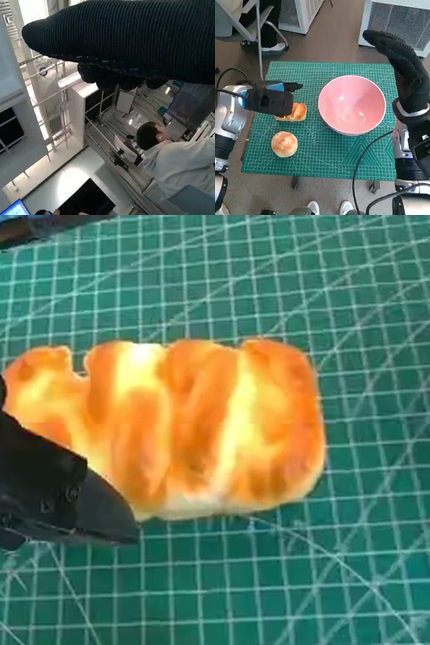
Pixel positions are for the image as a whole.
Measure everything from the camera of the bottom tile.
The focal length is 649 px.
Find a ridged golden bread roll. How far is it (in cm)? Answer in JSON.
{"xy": [168, 423], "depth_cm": 20.3}
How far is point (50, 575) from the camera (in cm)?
22.8
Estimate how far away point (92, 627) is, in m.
0.217
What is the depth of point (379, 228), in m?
0.278
